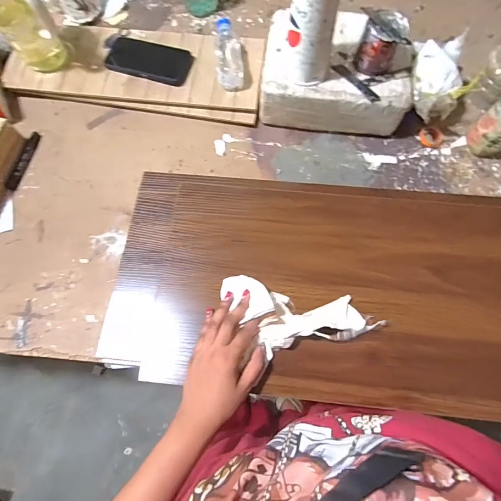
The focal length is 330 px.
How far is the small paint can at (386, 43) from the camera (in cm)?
55.7
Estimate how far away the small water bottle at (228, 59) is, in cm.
67.2
